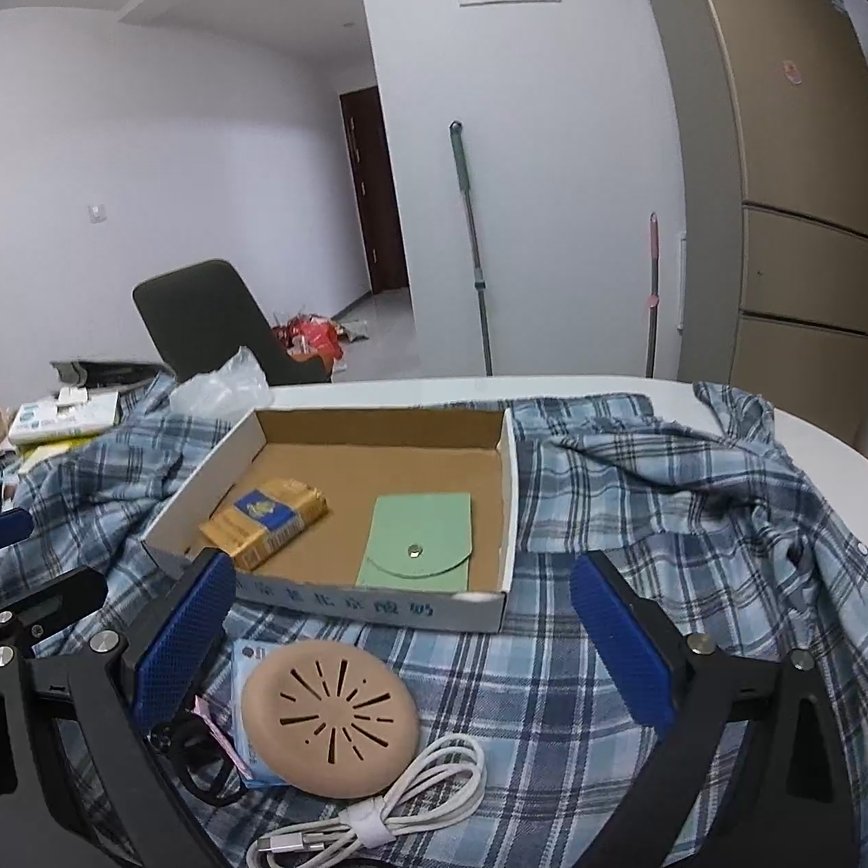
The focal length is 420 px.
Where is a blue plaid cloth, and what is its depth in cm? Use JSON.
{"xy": [716, 527], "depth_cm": 23.9}
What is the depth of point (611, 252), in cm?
113.2
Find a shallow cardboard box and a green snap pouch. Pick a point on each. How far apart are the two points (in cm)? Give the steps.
Shallow cardboard box: at (357, 456), depth ≈ 37.7 cm
Green snap pouch: at (421, 540), depth ≈ 27.5 cm
Gap across the image ≈ 7.3 cm
Depth gap = 37.7 - 27.5 = 10.2 cm
Straight-line distance = sqrt(gap across the image^2 + depth gap^2) = sqrt(7.3^2 + 10.2^2) = 12.5 cm
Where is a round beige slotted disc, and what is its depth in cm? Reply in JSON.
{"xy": [330, 717], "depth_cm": 15.3}
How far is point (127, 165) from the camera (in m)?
1.396
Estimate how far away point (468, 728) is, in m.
0.167
